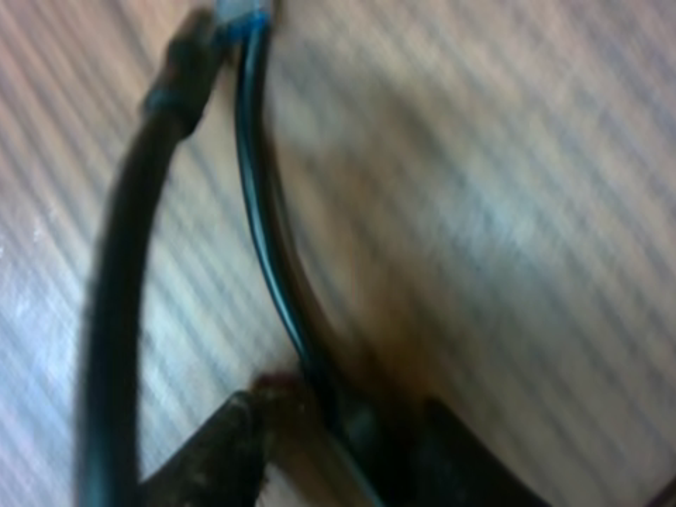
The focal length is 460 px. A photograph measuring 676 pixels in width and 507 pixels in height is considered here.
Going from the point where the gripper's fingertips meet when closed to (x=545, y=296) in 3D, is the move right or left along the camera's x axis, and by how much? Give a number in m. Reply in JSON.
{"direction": "right", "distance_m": 0.042}

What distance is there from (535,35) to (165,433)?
11.5 cm

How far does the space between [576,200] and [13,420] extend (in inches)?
5.21

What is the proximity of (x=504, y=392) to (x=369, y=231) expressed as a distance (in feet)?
0.147

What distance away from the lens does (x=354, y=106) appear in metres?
0.093

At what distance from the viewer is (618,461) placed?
9.6 cm

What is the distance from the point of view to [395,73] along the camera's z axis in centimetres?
9.2

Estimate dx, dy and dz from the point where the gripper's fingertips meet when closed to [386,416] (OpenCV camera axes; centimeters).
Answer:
(0.9, 0.1, 0.3)

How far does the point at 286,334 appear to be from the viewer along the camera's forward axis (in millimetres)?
98

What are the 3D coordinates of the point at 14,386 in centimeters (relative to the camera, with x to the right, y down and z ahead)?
(-7.3, 3.0, 10.3)

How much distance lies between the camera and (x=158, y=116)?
8.8 centimetres

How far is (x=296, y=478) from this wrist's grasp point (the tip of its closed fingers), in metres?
0.019

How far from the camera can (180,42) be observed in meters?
0.092

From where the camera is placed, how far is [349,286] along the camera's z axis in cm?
9.7

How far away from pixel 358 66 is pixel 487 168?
0.110 ft

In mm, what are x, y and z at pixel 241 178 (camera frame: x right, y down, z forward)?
(-20, -16, 96)

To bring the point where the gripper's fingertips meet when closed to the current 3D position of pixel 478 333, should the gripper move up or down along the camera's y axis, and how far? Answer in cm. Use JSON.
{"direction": "up", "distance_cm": 1.8}

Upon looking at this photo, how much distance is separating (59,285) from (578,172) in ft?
0.370

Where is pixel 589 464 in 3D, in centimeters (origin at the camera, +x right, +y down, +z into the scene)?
(5.4, 4.5, 9.7)

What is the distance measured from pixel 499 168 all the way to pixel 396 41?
0.033 metres

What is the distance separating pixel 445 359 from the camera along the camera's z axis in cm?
9.7

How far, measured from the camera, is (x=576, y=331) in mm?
94
